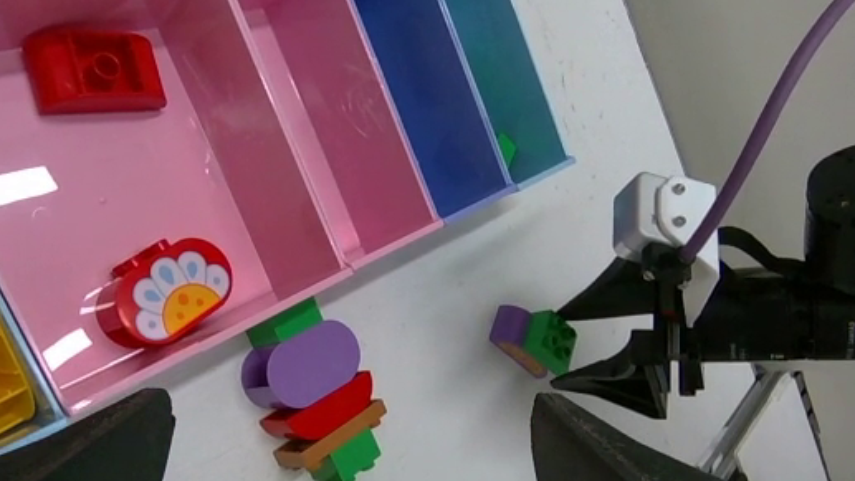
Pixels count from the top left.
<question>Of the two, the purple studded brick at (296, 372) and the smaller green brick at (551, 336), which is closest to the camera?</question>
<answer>The purple studded brick is nearer.</answer>
